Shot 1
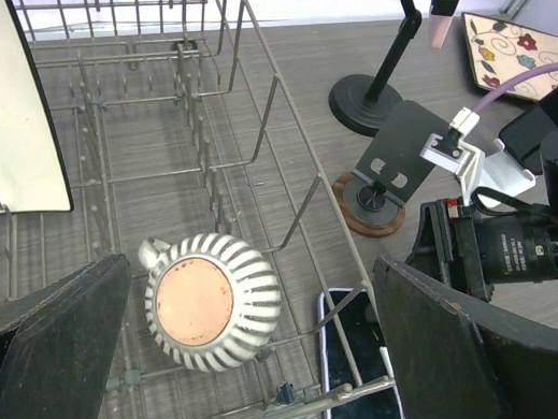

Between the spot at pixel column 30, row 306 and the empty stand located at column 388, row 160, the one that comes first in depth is the spot at pixel column 30, row 306.
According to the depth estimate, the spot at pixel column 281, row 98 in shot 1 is 58.6 centimeters from the camera.
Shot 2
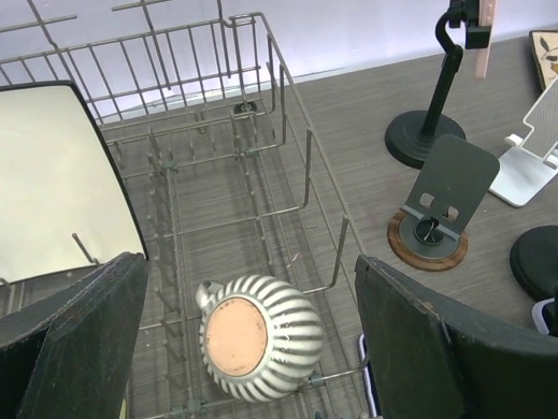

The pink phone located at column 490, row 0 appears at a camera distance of 40.5 centimeters.
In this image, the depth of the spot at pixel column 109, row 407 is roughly 10.7 centimeters.
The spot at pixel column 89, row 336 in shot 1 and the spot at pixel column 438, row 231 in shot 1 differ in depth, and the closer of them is the spot at pixel column 89, row 336 in shot 1.
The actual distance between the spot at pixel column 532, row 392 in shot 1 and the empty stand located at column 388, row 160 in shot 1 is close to 39.8 centimeters.
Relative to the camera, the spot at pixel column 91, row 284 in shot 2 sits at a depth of 10.6 centimeters.
